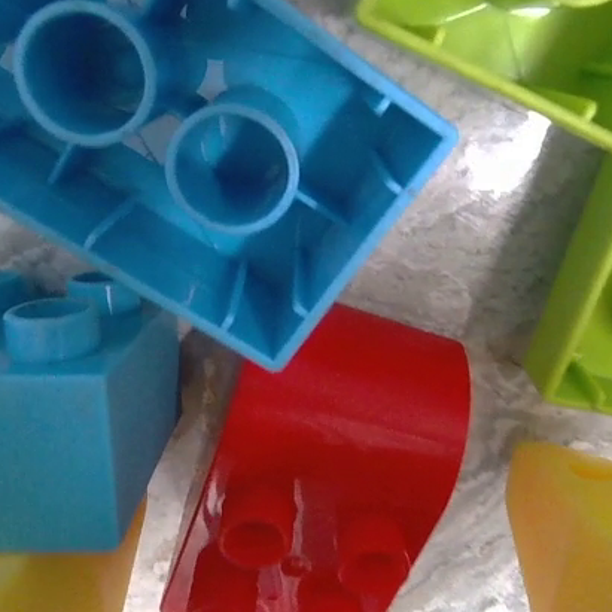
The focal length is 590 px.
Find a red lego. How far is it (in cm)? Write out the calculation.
Location: (328, 486)
Edge pixels: (216, 446), (437, 517)
Apparent size = sqrt((437 - 216)**2 + (517 - 446)**2) = 232 px
Physical size ~ 2.9 cm
Depth = focal length * physical size / apparent size = 590 * 2.9 / 232 = 7.4 cm
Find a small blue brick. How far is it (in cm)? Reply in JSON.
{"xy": [3, 417], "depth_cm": 5.5}
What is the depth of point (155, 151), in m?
0.07
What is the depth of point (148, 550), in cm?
10.4
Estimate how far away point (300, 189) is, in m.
0.07
